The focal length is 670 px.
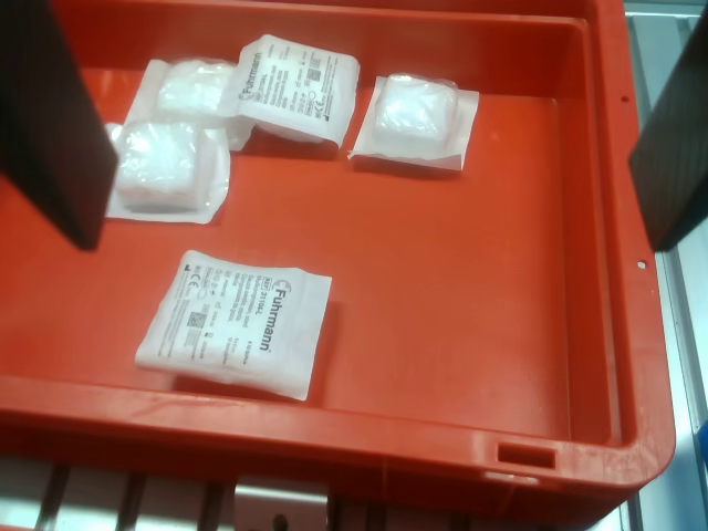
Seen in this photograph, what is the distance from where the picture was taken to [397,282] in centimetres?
38.9

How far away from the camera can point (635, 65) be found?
48.2 centimetres

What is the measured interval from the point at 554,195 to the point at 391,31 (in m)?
0.15

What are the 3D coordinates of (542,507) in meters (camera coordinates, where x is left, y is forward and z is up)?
(-0.080, 0.290, -0.106)

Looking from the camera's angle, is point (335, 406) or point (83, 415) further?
point (335, 406)

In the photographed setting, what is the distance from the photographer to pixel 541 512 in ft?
0.97

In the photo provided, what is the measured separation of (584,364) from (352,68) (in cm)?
24.4

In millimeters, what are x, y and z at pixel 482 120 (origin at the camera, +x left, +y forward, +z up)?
(-86, 454, 93)

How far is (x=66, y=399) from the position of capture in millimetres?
276

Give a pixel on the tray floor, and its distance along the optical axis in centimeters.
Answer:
(466, 289), 38.6 centimeters

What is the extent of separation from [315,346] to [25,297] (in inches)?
6.97

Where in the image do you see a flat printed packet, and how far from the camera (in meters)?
(239,323), 0.344 meters

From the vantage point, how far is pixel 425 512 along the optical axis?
1.057 ft

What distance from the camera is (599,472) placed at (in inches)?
9.96

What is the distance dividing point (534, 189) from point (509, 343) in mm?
108

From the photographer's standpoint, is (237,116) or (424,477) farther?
(237,116)

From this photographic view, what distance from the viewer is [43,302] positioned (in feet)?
1.27

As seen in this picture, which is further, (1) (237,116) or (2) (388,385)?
(1) (237,116)

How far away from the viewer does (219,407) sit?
10.73 inches
